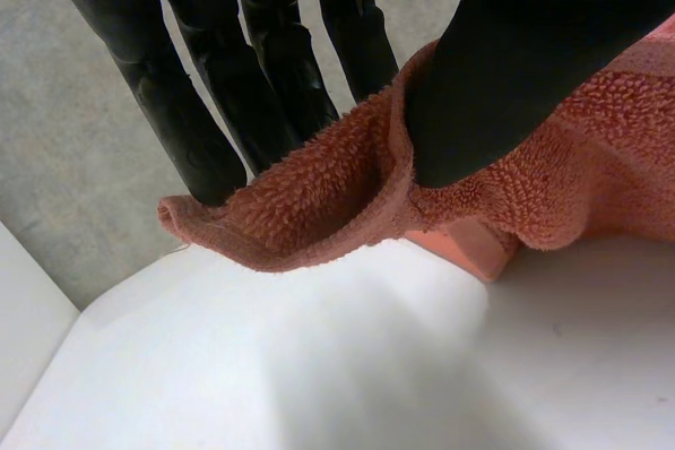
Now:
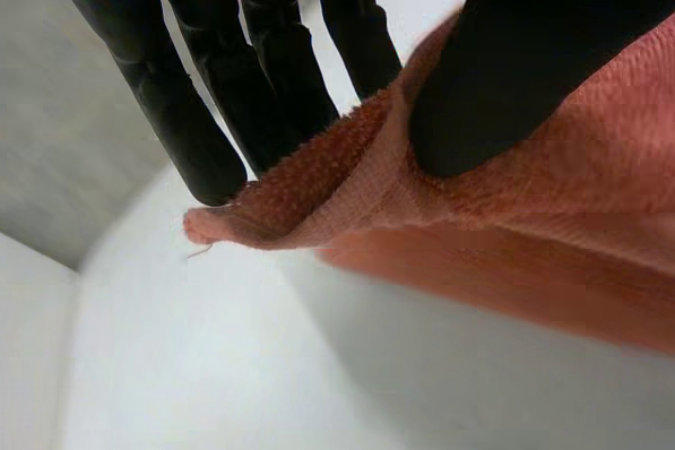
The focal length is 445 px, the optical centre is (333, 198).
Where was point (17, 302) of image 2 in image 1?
[13, 325]
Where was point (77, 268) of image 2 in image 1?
[82, 309]
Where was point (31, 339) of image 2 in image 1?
[7, 365]
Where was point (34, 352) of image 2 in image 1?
[4, 378]
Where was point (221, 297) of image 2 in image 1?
[175, 382]
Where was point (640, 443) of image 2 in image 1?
out of view
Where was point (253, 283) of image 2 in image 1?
[207, 378]
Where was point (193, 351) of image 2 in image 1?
[130, 427]
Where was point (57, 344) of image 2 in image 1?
[28, 376]
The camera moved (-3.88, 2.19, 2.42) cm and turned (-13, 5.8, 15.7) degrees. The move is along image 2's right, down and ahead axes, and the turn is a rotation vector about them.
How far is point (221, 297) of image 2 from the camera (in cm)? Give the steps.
In image 1: (175, 382)
Lens distortion: small
Corrected for the turn = (175, 382) rotated by (13, -5.8, -15.7) degrees = (178, 317)
Shift in x = 178 − 221 = -43 px
Pixels from centre = 178 − 333 = -155 px
Depth = (focal length × move right − pixels from centre × move ahead) / shift = (445 × (-3.88) − (-155) × 2.42) / (-43) = (-1726.6 − (-375.1)) / (-43) = -1351.5 / (-43) = 31.4 cm
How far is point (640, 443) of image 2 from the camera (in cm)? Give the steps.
In image 1: out of view, so can't triangulate
Depth by eye ≈ 12.1 cm
